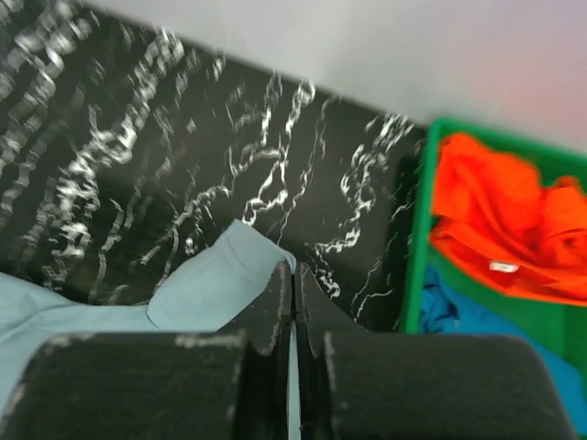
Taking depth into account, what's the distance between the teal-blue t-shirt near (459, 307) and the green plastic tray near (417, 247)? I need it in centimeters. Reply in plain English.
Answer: The 3D distance between the teal-blue t-shirt near (459, 307) and the green plastic tray near (417, 247) comes to 8.3 centimeters.
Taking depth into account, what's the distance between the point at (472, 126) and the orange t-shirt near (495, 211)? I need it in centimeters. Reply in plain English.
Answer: The 3D distance between the point at (472, 126) and the orange t-shirt near (495, 211) comes to 11.5 centimeters.
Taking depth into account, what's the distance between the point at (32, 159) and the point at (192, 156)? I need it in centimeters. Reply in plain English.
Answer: The 3D distance between the point at (32, 159) and the point at (192, 156) comes to 19.9 centimeters.
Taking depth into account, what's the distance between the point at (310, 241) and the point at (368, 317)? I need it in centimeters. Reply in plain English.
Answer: The 3D distance between the point at (310, 241) and the point at (368, 317) comes to 11.9 centimeters.
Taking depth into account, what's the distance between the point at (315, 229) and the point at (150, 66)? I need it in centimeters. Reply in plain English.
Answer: The 3D distance between the point at (315, 229) and the point at (150, 66) comes to 33.2 centimeters.
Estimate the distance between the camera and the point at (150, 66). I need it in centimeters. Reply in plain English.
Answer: The camera sees the point at (150, 66) at a depth of 51.0 centimeters.
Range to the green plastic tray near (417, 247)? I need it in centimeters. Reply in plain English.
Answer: The camera is separated from the green plastic tray near (417, 247) by 41.1 centimeters.
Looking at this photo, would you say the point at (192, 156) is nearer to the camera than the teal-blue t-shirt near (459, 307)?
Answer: No
